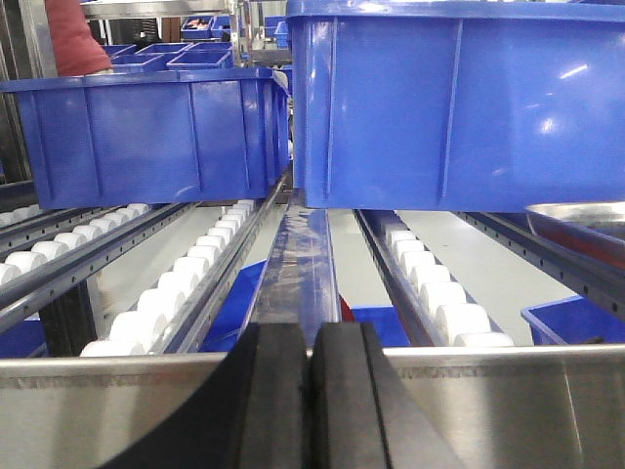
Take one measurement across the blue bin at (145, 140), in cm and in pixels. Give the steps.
Real size ~ 17.0 cm
Edge pixels: (142, 73), (149, 202)
Size in the image = sqrt((149 - 142)**2 + (202 - 73)**2) = 129 px
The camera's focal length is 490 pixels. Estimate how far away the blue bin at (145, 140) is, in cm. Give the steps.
Depth = focal length * real size / size in the image = 490 * 17.0 / 129 = 64.6 cm
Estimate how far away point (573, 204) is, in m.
0.396
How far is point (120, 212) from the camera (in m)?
0.643
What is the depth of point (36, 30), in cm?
76.6
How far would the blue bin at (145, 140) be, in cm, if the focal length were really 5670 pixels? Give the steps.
Depth = focal length * real size / size in the image = 5670 * 17.0 / 129 = 747.2 cm
